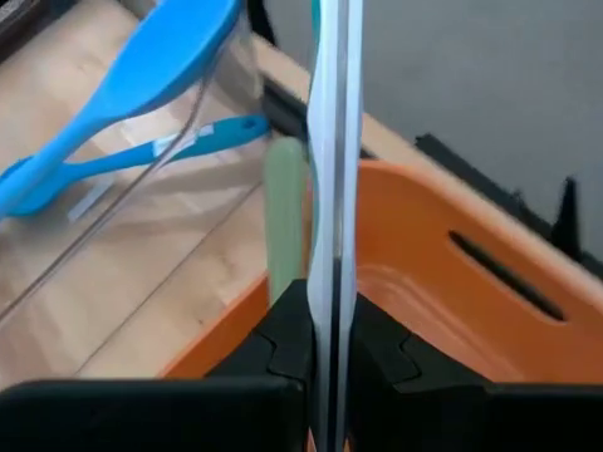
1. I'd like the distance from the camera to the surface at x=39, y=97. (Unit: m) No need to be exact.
0.32 meters
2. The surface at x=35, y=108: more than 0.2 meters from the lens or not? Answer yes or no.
yes
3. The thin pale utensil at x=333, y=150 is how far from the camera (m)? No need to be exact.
0.08 meters
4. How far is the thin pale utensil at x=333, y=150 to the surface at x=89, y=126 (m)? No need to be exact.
0.16 meters
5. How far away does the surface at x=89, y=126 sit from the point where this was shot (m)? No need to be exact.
0.19 meters
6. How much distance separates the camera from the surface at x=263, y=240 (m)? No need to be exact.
0.24 meters
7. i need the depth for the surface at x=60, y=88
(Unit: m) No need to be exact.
0.32 meters
